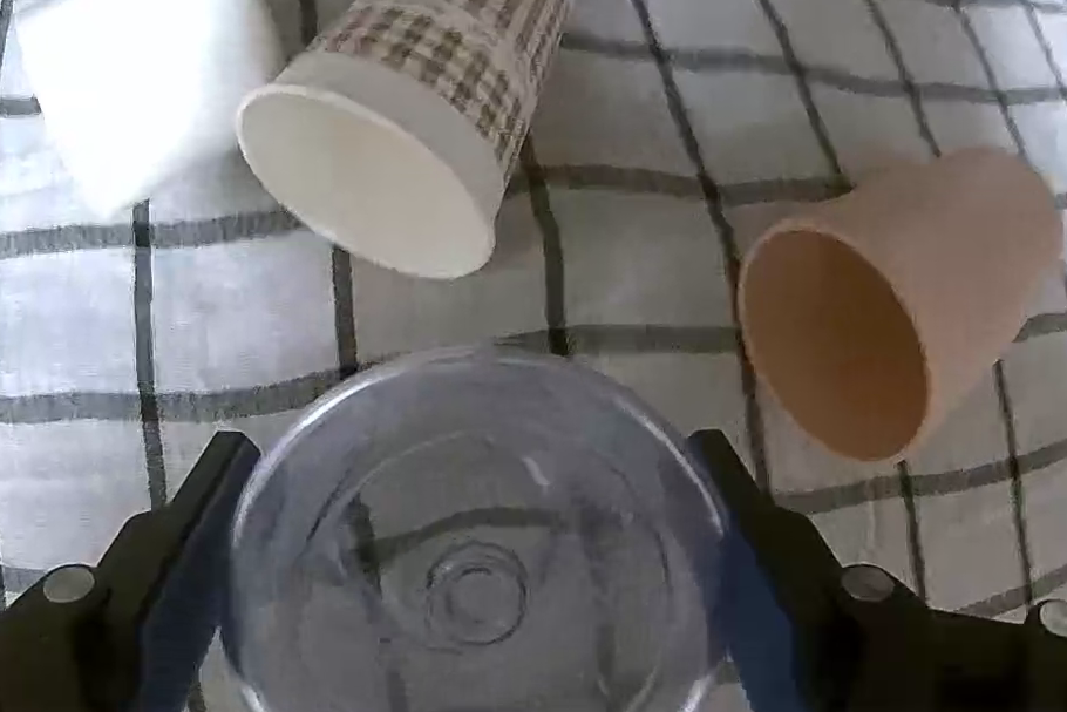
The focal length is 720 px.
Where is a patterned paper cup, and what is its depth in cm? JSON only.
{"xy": [387, 135], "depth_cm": 15.1}
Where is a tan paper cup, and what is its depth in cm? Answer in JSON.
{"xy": [940, 293], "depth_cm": 14.8}
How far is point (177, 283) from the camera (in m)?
0.202
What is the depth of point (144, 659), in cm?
6.5
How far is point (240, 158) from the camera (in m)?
0.215
